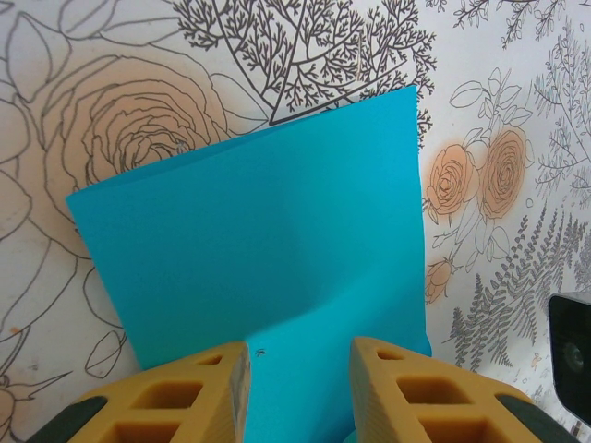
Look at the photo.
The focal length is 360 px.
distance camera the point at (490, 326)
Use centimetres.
18.4 cm.
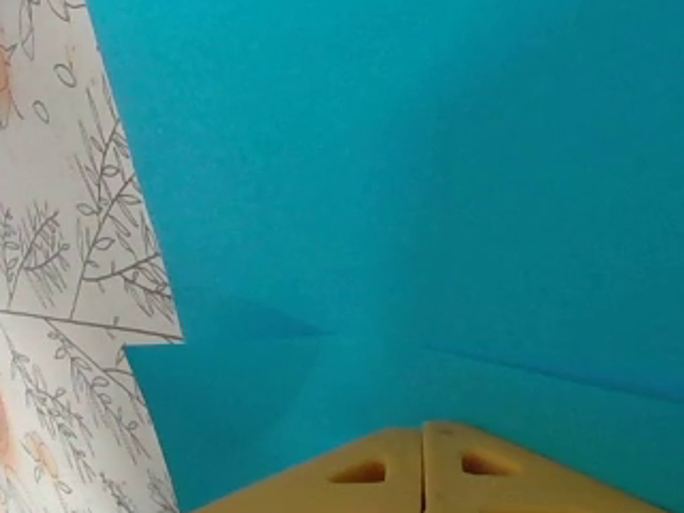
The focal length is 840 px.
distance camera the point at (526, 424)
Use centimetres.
8.5 cm.
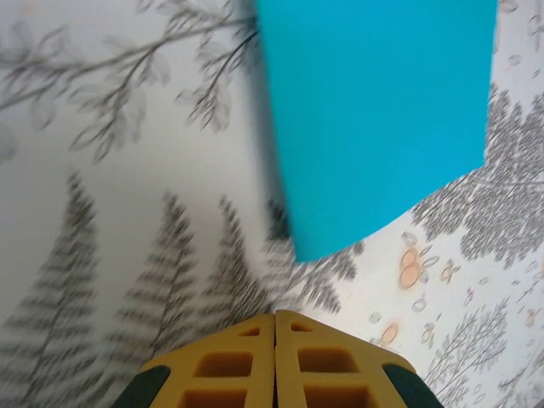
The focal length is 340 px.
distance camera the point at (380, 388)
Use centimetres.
5.6 cm.
